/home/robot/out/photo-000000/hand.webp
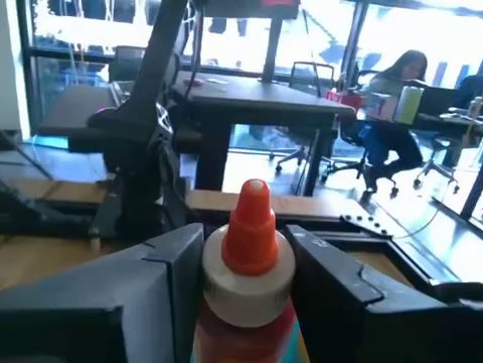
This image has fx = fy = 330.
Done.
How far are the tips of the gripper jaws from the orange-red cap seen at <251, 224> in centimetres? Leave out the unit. 2.7
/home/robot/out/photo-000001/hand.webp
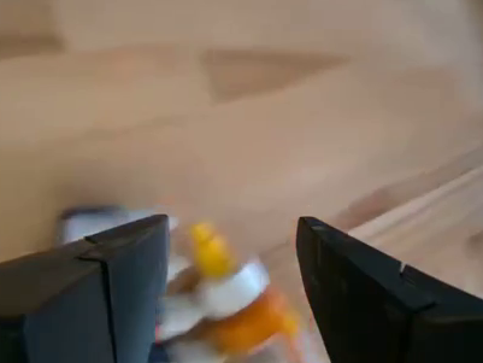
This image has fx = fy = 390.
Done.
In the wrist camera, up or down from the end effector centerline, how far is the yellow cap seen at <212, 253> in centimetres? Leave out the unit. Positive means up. -4.7
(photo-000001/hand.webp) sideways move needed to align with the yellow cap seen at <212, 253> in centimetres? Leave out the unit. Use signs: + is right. -0.5
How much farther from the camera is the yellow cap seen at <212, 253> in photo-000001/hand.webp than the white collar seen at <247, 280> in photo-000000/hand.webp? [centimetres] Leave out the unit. 9.6
